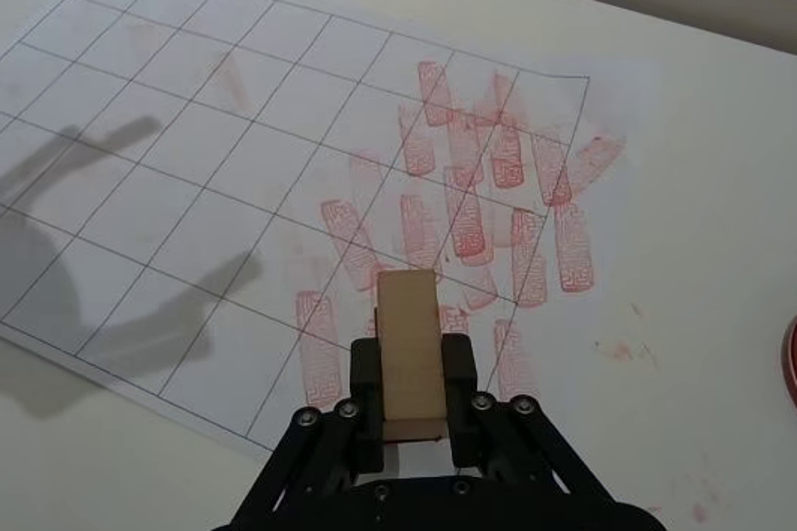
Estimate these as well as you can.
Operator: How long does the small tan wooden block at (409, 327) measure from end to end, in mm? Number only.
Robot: 48
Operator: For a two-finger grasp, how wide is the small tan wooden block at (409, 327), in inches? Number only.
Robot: 0.6
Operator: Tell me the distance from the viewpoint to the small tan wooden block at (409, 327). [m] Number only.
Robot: 0.167
